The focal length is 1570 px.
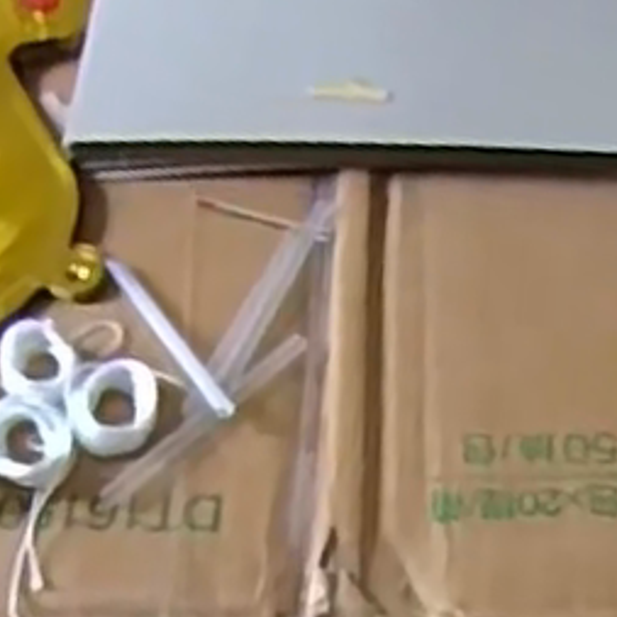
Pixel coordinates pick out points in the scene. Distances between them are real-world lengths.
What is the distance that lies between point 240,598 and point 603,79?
0.763ft

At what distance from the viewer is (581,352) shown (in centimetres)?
47.2

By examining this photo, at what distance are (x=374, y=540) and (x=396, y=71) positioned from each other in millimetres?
198

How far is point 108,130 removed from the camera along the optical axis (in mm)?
550

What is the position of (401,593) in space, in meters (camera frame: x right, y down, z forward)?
(0.025, 0.077, 0.419)

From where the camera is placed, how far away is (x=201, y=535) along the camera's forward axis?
440mm

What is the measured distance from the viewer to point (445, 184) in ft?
1.736

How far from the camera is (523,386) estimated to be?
1.521 ft

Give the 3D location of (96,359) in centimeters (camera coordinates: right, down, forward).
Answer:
(-6.4, 1.6, 47.8)

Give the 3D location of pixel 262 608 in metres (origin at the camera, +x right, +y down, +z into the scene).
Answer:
(-0.012, 0.081, 0.420)

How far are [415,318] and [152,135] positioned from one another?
0.124 meters

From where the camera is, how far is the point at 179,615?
420 mm

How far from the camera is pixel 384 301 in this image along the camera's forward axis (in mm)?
495

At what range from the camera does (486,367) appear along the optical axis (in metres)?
0.471

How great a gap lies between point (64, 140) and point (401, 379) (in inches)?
6.19

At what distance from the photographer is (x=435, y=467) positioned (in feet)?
1.468
